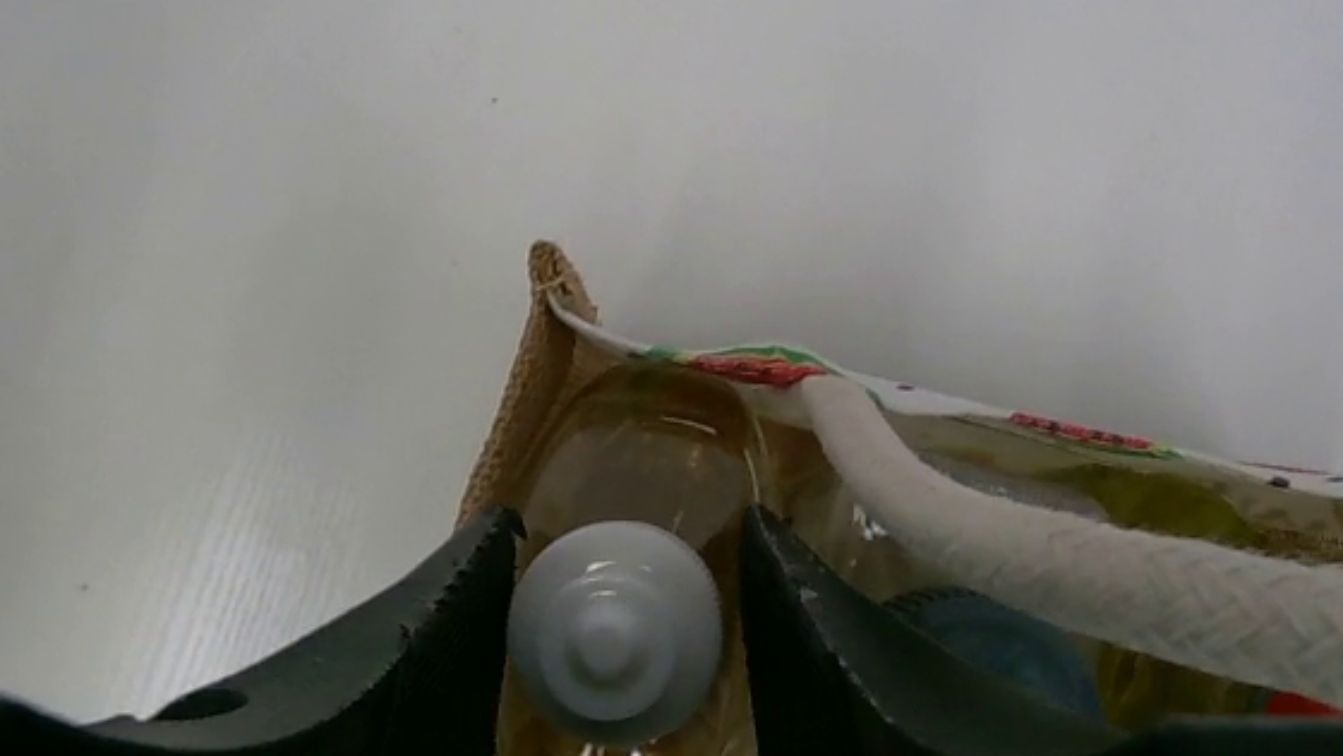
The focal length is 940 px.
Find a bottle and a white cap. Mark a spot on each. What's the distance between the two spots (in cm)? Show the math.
Bottle: at (622, 728), depth: about 12.9 cm
White cap: at (615, 632), depth: about 12.6 cm
Gap across the image: about 1.4 cm
Depth gap = 12.9 - 12.6 = 0.3 cm
Distance = sqrt(gap across the image^2 + depth gap^2) = sqrt(1.4^2 + 0.3^2) = 1.4 cm
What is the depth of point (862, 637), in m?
0.09
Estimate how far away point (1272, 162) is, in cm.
31.4
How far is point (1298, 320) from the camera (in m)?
0.31
